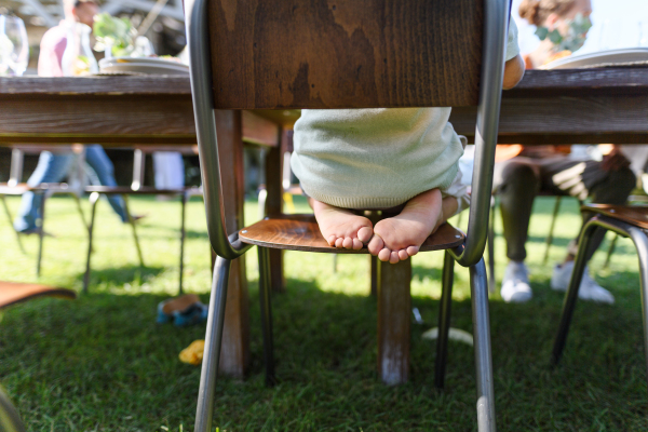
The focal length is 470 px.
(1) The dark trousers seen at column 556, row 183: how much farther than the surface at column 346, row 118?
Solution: Around 1.048 m
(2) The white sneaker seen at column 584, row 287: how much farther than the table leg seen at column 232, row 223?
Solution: Around 0.682 m
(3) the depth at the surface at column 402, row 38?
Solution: Around 0.639 m
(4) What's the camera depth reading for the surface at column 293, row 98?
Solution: Around 0.675 m
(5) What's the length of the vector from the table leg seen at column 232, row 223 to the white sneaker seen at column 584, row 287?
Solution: Around 1.427 m
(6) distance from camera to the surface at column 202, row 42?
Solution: Around 0.664 m
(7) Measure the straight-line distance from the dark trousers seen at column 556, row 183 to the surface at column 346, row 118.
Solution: Around 1.378 m
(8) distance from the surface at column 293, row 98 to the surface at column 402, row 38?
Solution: Around 0.173 m
